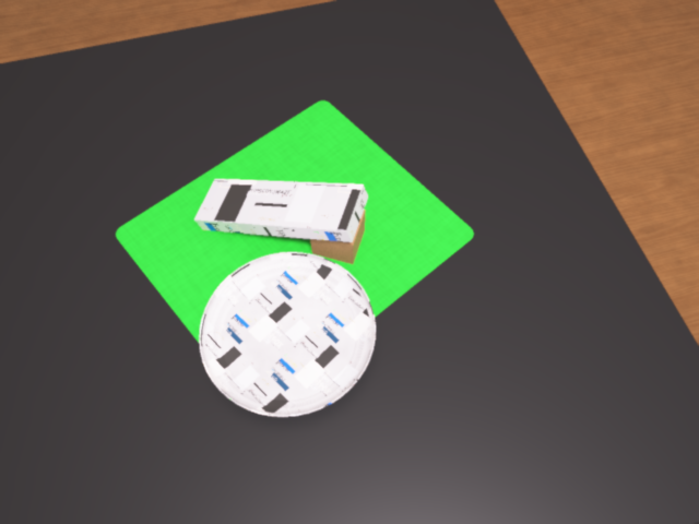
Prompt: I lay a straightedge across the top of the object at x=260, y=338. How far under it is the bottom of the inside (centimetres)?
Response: 1.6

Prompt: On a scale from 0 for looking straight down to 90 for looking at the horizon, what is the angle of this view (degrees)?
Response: 29

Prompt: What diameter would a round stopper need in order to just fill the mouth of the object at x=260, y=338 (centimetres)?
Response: 17.7

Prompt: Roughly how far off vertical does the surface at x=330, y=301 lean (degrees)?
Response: 90

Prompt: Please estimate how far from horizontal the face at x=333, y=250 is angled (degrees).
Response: 90

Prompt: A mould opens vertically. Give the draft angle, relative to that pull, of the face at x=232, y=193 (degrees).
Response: 72

